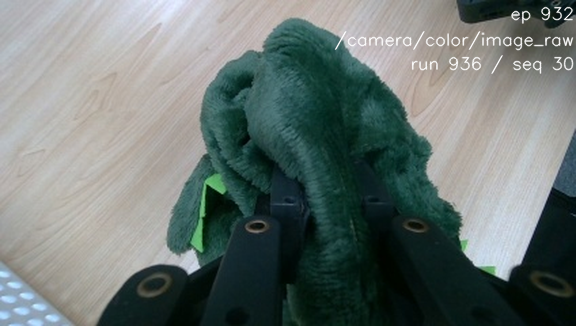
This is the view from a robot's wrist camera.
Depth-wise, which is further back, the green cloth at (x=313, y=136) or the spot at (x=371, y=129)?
It would be the spot at (x=371, y=129).

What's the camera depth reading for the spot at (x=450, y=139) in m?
Roughly 0.271 meters from the viewpoint.

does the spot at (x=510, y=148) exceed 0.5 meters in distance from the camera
No.

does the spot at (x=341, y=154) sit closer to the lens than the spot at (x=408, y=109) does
Yes.

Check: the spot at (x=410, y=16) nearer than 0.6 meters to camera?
Yes.

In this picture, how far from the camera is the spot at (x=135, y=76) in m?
Maybe 0.295 meters.

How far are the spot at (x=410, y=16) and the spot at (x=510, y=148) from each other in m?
I'd say 0.165 meters.

